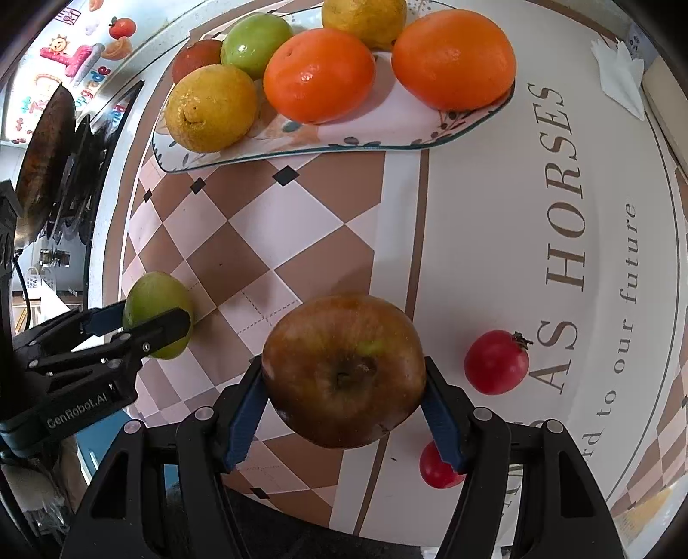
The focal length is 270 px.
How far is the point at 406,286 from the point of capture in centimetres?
13.4

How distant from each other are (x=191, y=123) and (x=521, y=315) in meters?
0.21

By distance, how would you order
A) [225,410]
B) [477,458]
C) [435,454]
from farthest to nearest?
[435,454], [225,410], [477,458]

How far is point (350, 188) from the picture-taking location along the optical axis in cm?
14.1

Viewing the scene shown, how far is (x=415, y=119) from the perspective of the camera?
4.72 inches

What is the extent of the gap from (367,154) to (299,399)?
13.1cm

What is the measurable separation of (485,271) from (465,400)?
0.235 ft

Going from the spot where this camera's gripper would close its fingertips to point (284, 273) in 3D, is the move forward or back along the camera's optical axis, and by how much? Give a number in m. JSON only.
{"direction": "forward", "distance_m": 0.024}

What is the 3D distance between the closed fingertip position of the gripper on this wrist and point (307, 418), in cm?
4.6

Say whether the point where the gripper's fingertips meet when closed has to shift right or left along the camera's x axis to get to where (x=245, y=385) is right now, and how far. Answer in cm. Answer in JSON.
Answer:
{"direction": "left", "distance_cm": 3.6}

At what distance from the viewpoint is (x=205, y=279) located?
0.17m

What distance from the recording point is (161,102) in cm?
20.6

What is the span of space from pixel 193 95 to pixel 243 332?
152mm

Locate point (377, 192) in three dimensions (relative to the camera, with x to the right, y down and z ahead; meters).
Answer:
(0.019, -0.054, 0.137)

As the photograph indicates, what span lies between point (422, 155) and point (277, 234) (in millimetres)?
97

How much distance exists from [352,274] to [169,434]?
114 millimetres

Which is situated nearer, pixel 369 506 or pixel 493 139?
pixel 493 139

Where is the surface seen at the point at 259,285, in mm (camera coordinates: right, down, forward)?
(-51, -4, 158)

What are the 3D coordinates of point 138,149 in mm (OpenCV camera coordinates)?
(-247, -172, 213)

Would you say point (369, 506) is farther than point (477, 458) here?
Yes

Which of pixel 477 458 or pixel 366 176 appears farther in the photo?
pixel 366 176

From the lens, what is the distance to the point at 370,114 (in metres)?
0.13

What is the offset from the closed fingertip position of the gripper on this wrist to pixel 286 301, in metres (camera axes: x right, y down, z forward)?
(-0.034, -0.031, 0.024)

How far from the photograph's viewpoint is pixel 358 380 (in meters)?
0.08

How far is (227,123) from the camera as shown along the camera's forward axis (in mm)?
119

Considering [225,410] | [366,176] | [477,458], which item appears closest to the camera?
[477,458]

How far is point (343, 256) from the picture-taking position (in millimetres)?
143
